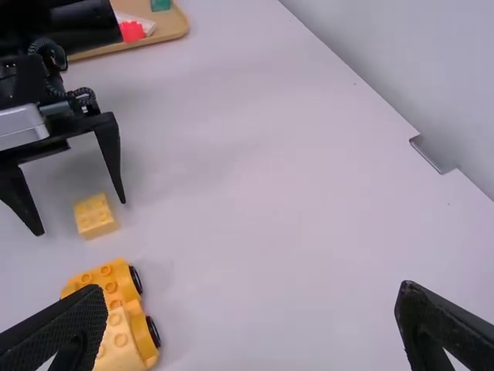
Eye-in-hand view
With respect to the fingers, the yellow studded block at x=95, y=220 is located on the left.
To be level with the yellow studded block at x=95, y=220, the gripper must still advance 17.6 cm.
